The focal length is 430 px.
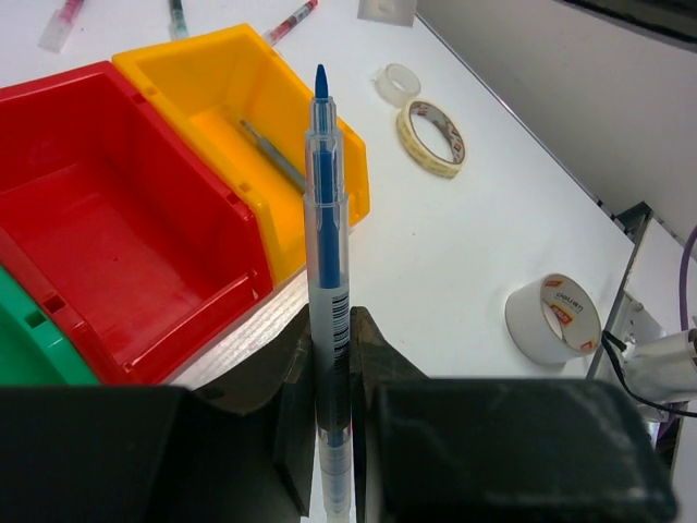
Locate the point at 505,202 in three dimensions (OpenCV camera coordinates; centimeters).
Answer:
(18.8, -7.9, 51.9)

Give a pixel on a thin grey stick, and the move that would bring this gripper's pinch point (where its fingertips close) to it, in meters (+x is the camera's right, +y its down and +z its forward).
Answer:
(270, 153), offset (-0.067, -0.118, 0.231)

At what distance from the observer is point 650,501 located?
0.029 meters

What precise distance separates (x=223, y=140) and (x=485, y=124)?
36.3cm

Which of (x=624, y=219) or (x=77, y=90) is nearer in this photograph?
(x=77, y=90)

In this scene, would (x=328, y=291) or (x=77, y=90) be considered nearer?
(x=328, y=291)

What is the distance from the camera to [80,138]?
0.952ft

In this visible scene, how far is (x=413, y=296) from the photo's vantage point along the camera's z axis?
1.293 ft

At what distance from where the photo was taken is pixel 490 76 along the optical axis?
69.4 centimetres

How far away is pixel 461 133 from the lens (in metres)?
0.513

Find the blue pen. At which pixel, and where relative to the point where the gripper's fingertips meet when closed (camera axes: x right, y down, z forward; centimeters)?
[323, 185], offset (0.0, -3.4, -5.9)

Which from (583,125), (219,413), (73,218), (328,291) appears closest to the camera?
(219,413)

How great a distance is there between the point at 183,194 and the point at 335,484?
0.738ft

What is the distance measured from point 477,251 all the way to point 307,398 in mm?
389

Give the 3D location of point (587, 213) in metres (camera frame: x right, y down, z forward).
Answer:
(0.331, -0.075, 0.592)

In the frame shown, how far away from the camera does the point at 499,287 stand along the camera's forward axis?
45.0 centimetres

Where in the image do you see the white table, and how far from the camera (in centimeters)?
(436, 251), 43.2 centimeters

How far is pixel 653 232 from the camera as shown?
0.641m

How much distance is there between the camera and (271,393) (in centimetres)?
7.2

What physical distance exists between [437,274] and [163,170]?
0.260 metres
